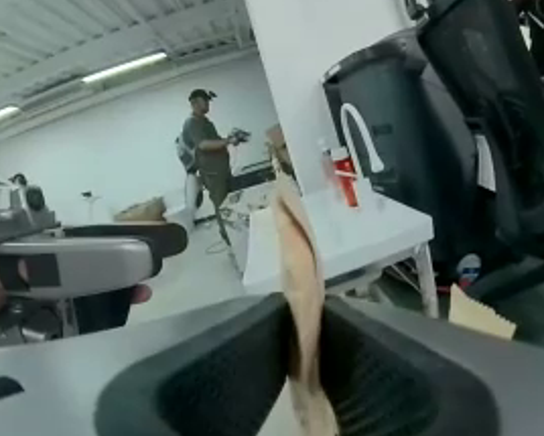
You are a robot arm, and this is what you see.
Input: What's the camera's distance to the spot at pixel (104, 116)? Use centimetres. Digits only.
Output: 425.3
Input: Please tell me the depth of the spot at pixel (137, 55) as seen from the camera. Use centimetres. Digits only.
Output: 347.2
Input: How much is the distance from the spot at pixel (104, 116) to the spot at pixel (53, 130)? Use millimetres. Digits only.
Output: 932
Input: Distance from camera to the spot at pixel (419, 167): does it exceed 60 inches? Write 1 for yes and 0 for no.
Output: 0
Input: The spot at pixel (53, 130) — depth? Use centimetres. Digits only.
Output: 424.7
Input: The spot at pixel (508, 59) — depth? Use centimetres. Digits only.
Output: 45.2
